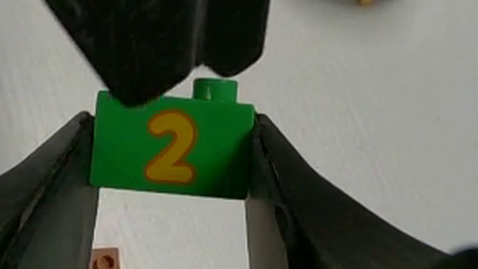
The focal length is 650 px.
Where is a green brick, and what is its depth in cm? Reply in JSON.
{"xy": [172, 146], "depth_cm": 12.7}
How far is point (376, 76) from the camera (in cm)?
43.3
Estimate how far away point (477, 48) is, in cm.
48.7
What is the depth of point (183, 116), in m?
0.128
